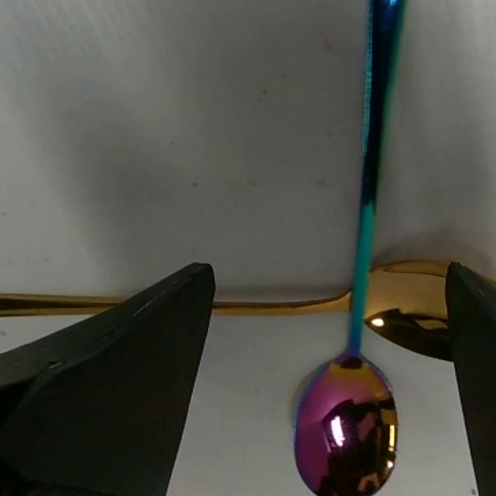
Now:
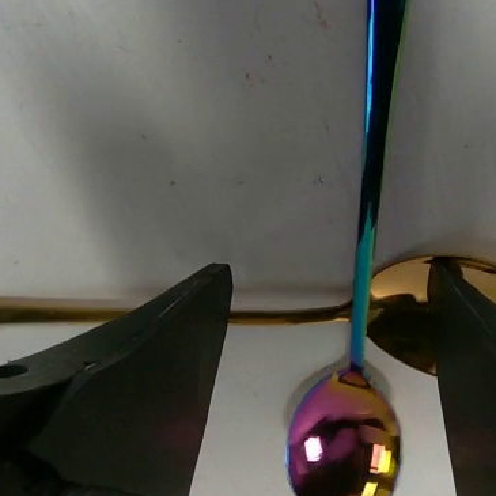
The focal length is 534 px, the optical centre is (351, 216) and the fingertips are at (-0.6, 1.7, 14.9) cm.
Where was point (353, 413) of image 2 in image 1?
[356, 395]
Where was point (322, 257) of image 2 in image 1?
[322, 253]
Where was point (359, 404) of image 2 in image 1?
[360, 385]
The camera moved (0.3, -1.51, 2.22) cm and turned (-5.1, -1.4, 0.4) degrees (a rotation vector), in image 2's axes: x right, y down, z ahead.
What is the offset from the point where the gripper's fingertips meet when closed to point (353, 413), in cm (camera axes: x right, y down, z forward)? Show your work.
Match in image 1: (356, 395)
Lens distortion: small
Without the rotation = (356, 395) rotated by (5.1, 1.4, -0.4) degrees = (370, 344)
Shift in y = 344 - 413 = -69 px
Pixels from centre = 344 - 216 = 128 px
Depth = (focal length * move down - pixels from centre * move ahead) / shift = (534 * (-1.51) - 128 * 2.22) / (-69) = (-806.34 - 284.16) / (-69) = -1090.5 / (-69) = 15.8 cm
Right of the camera = (x - centre x) * depth / focal length = (353 - 351) * 15.8 / 534 = 0.1 cm
Down from the camera = (y - centre y) * depth / focal length = (413 - 216) * 15.8 / 534 = 5.8 cm
From the fingertips = (right, down, depth) - fingertips = (0.1, 5.8, 15.8) - (-0.6, 1.7, 14.9) = (0.7, 4.1, 0.9) cm
Between the fingers? no
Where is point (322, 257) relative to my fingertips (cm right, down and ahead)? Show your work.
Match in image 1: (322, 253)
Lens distortion: small
Without the rotation = (322, 253) rotated by (5.1, 1.4, -0.4) degrees = (335, 206)
Shift in y = 206 - 257 = -51 px
Pixels from centre = 206 - 216 = -10 px
Depth = (focal length * move down - pixels from centre * move ahead) / shift = (534 * (-1.51) - (-10) * 2.22) / (-51) = (-806.34 - (-22.2)) / (-51) = -784.14 / (-51) = 15.4 cm
Right of the camera = (x - centre x) * depth / focal length = (322 - 351) * 15.4 / 534 = -0.8 cm
Down from the camera = (y - centre y) * depth / focal length = (257 - 216) * 15.4 / 534 = 1.2 cm
From the fingertips = (right, down, depth) - fingertips = (-0.8, 1.2, 15.4) - (-0.6, 1.7, 14.9) = (-0.2, -0.5, 0.5) cm
Between the fingers? maybe
